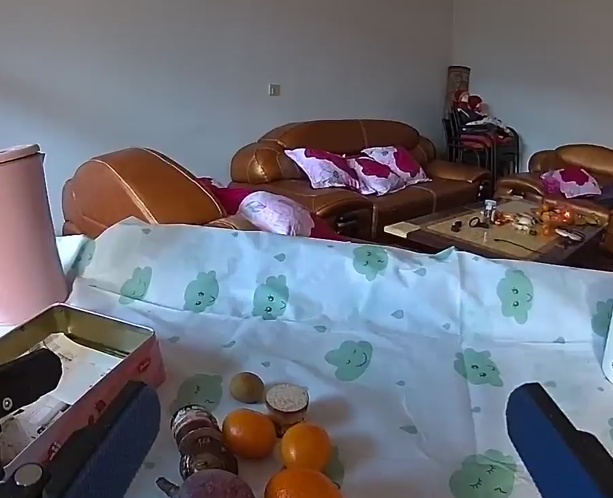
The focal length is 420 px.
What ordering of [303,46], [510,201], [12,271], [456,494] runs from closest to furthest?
[456,494] < [12,271] < [510,201] < [303,46]

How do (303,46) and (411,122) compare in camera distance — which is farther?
(411,122)

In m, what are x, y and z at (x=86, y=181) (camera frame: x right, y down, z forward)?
(-0.942, -0.291, 1.610)

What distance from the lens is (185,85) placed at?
2.57 metres

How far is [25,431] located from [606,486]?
38.5 cm

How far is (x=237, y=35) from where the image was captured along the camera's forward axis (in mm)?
2712

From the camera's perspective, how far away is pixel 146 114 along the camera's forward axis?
2.45 m

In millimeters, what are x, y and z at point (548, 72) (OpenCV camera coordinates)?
(2495, -1881, 3600)

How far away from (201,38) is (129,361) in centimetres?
276.5

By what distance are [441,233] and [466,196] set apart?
164.9cm

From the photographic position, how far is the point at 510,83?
12.944 ft

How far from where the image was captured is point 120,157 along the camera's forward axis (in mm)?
1526

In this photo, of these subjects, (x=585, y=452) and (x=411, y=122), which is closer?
(x=585, y=452)

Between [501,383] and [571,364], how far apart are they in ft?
0.32

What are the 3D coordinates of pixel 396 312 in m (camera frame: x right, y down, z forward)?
(0.102, 0.072, 0.465)

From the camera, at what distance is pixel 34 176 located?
450 mm

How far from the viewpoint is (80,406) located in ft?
0.86

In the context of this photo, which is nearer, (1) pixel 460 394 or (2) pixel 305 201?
(1) pixel 460 394

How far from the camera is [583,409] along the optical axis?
0.30 metres

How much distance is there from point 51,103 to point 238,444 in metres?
2.49

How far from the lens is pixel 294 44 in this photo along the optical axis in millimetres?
3035

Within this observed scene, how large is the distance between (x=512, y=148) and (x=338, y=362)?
4258 millimetres

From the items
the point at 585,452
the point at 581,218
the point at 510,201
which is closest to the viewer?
the point at 585,452
